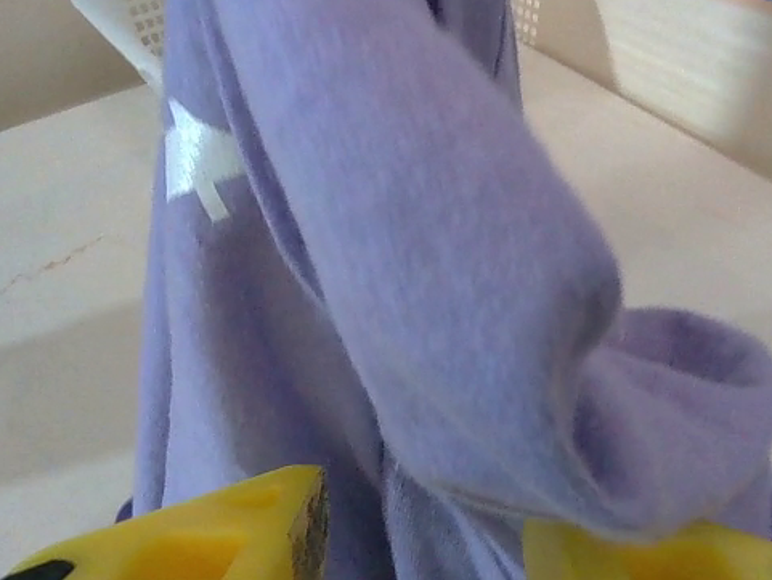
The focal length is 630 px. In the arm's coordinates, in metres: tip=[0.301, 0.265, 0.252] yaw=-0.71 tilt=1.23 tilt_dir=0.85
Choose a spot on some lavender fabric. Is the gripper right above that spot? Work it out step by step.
Lavender fabric: at (382, 288)
Where the gripper would land: (426, 497)
Offset right in the image ~ -0.006 m
Offset up in the image ~ 0.000 m
Image right, in the arm's axes = (cos(yaw), sin(yaw)) = (cos(-0.71), sin(-0.71)) = (0.758, -0.652)
Image up, in the arm's axes = (-sin(yaw), cos(yaw)) = (0.652, 0.758)
Move = offset right * image right + offset up * image up = -0.006 * (0.758, -0.652) + 0.000 * (0.652, 0.758) = (-0.005, 0.004) m
New position = tip + move = (0.301, 0.265) + (-0.005, 0.004) = (0.296, 0.269) m
Distance to move = sqrt((-0.005)**2 + 0.004**2) = 0.006 m
Lined up (within 0.02 m)? 0.006 < 0.02, so yes
